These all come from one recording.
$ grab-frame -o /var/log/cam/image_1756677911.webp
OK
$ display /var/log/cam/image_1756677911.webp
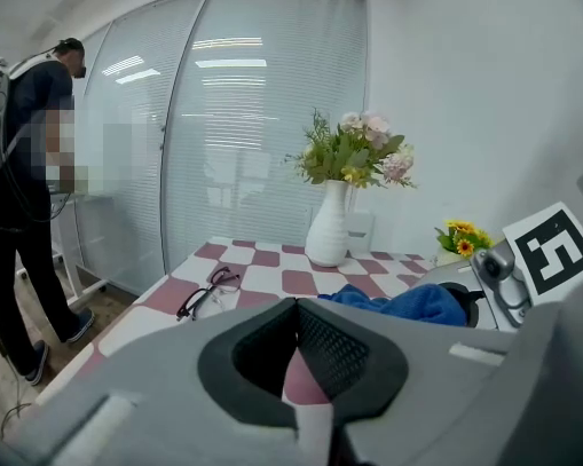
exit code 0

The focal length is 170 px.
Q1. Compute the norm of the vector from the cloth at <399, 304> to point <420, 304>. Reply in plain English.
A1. Estimated: 1.8 centimetres.

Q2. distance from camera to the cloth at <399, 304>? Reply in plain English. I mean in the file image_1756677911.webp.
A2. Looks like 12.0 centimetres.

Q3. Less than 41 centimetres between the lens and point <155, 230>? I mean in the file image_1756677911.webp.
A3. no

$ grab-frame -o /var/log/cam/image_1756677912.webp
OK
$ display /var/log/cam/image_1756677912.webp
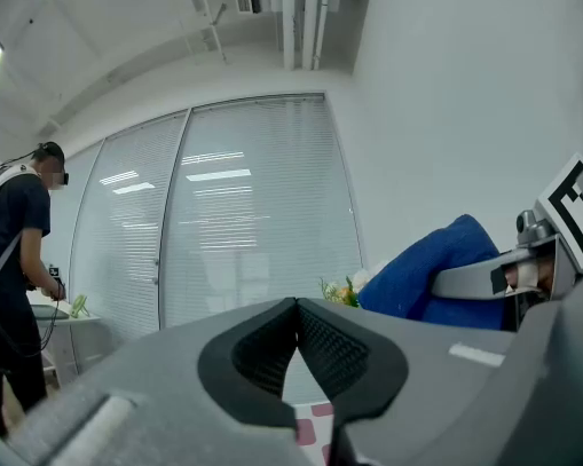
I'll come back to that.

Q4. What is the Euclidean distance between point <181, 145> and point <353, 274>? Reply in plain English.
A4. 136.6 centimetres

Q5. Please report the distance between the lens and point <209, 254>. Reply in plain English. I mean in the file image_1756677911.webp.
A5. Roughly 37.7 centimetres.

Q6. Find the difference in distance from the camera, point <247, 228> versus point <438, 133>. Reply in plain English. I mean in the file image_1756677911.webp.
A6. Point <247, 228> is farther by 40.1 centimetres.

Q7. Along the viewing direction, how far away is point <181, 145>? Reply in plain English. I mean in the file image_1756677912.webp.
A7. Looks like 100.2 centimetres.

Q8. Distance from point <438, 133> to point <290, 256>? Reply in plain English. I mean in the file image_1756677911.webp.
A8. Estimated: 77.4 centimetres.

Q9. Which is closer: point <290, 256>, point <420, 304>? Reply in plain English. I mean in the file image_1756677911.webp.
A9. It looks like point <420, 304> is nearer.

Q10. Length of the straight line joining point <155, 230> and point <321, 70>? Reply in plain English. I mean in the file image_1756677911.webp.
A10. Straight line: 132.9 centimetres.

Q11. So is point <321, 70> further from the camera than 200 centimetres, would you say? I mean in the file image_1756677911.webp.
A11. no

